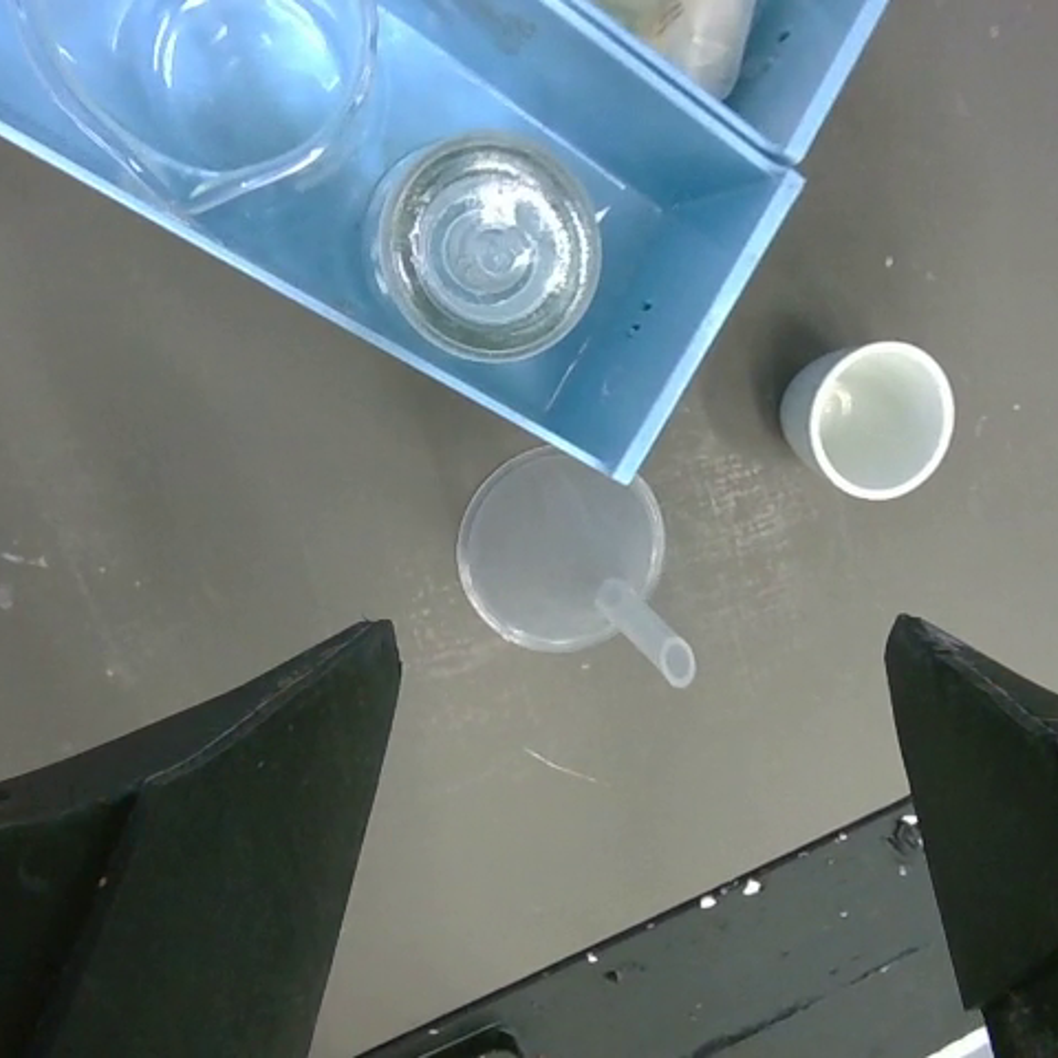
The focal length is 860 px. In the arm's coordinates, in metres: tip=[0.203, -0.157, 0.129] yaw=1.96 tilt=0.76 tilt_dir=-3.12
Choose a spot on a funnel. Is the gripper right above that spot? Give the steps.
Funnel: at (560, 552)
Spot straight below the gripper: (517, 534)
Error right in the picture ≈ 0.013 m
Error up in the picture ≈ -0.006 m
Picture right, in the arm's axes = (cos(yaw), sin(yaw)) = (cos(1.96), sin(1.96)) = (-0.379, 0.925)
Picture up, in the arm's axes = (-sin(yaw), cos(yaw)) = (-0.925, -0.379)
Move = error right · picture right + error up · picture up = 0.013 · (-0.379, 0.925) + (-0.006) · (-0.925, -0.379) = (0.001, 0.014) m
Target = tip + move = (0.203, -0.157) + (0.001, 0.014) = (0.204, -0.143) m
Length of the move = √(0.001² + 0.014²) = 0.014 m
Lined up (within 0.02 m)? 0.014 < 0.02, so yes
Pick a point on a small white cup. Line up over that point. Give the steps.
Small white cup: at (869, 413)
Spot straight below the gripper: (517, 534)
Error right in the picture ≈ 0.110 m
Error up in the picture ≈ 0.035 m
Picture right, in the arm's axes = (cos(yaw), sin(yaw)) = (cos(1.96), sin(1.96)) = (-0.379, 0.925)
Picture up, in the arm's axes = (-sin(yaw), cos(yaw)) = (-0.925, -0.379)
Move = error right · picture right + error up · picture up = 0.110 · (-0.379, 0.925) + 0.035 · (-0.925, -0.379) = (-0.074, 0.088) m
Target = tip + move = (0.203, -0.157) + (-0.074, 0.088) = (0.129, -0.069) m
Length of the move = √((-0.074)² + 0.088²) = 0.115 m
Lined up before the move (within 0.02 m)? 0.115 ≥ 0.02, so no
